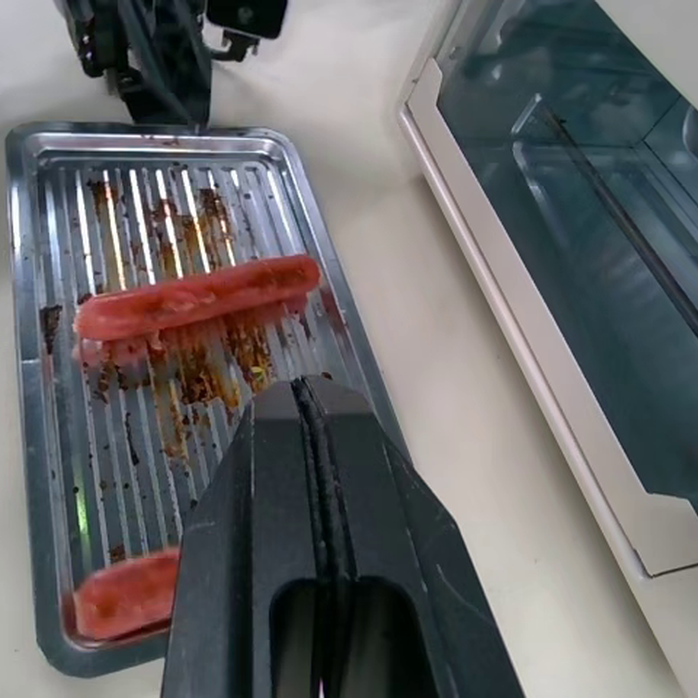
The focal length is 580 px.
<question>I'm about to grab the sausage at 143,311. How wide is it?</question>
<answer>20 mm</answer>
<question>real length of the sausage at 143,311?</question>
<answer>112 mm</answer>
